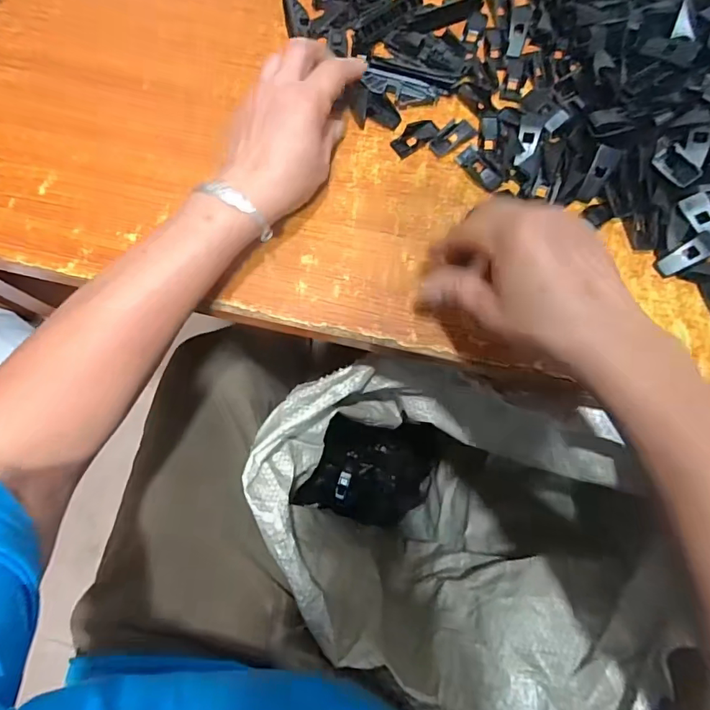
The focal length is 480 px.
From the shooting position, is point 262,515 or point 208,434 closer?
point 262,515

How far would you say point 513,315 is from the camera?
10.51 inches

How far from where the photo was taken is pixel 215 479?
43.0 centimetres

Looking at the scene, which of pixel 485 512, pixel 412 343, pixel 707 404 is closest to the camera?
pixel 707 404

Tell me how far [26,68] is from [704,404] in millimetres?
560

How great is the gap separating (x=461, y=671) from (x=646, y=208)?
403 millimetres

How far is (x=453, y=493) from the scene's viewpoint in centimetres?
76.3

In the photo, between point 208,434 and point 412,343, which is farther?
point 208,434

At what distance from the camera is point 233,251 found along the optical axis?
1.017 ft

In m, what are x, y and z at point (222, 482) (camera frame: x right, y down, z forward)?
(-0.121, 0.113, 0.431)

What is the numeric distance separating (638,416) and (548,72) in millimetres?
317

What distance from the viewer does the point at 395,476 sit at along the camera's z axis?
853mm

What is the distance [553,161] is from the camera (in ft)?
1.25

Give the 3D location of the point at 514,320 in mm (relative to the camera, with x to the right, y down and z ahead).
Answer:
(84, -20, 268)

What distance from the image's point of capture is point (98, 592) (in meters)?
0.42

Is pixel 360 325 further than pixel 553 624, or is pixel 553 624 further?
pixel 553 624

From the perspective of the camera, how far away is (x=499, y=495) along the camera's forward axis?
26.98 inches

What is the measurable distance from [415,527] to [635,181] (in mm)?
595

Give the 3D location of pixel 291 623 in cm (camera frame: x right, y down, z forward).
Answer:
(-5.7, 22.5, 42.5)

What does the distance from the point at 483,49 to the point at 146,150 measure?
1.011 ft

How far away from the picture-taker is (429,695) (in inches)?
16.41

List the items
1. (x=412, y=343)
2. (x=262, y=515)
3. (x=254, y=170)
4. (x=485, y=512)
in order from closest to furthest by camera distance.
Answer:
(x=254, y=170) < (x=412, y=343) < (x=262, y=515) < (x=485, y=512)

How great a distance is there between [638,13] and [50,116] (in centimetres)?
50.9
